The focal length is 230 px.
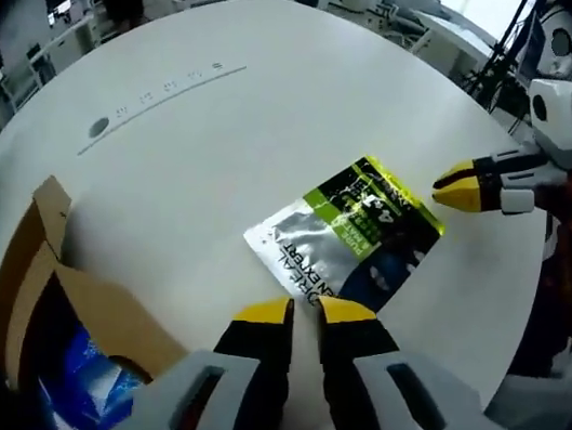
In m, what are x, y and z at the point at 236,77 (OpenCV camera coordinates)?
(-0.079, -0.202, 0.291)

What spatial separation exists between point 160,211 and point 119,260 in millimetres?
64

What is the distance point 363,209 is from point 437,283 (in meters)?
0.10

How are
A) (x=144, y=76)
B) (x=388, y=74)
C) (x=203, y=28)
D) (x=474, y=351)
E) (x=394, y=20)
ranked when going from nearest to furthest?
(x=474, y=351) < (x=144, y=76) < (x=388, y=74) < (x=203, y=28) < (x=394, y=20)

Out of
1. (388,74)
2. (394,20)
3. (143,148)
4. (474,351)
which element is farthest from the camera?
(394,20)

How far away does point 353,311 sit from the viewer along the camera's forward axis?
0.09 metres

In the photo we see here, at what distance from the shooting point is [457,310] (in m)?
0.16

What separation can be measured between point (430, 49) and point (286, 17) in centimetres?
233.5

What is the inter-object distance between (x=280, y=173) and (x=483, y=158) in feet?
0.68

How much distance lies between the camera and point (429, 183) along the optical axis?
227 millimetres

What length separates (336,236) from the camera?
7.55 inches

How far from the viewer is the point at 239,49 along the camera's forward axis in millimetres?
338

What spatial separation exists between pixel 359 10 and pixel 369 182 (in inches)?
189.83

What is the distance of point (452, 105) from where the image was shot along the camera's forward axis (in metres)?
0.32

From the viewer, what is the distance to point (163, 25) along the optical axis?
1.435ft

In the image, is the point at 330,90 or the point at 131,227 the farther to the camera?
the point at 330,90

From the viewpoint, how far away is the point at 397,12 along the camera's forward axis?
2138mm

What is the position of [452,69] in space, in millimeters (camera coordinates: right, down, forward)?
(2073, -1805, 1865)

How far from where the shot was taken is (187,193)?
0.667 ft

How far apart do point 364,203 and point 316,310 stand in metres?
0.11

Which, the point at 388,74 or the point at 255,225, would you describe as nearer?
the point at 255,225

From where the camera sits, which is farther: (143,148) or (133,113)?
(133,113)

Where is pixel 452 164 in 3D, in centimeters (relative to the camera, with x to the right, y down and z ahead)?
(22.6, -6.6, 24.6)
